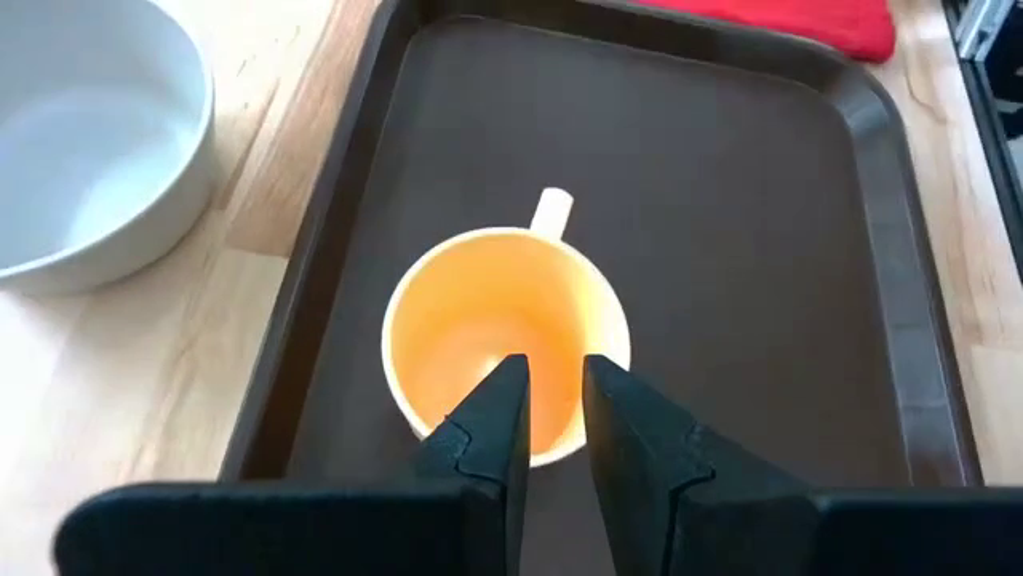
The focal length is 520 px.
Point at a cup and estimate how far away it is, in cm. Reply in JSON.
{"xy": [502, 295], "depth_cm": 24.0}
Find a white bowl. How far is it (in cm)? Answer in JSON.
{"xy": [104, 71], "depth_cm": 28.5}
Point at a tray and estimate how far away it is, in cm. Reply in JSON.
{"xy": [715, 135], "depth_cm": 34.9}
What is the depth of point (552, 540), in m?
0.24
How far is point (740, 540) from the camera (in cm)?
4.7
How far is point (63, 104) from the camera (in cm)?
29.0
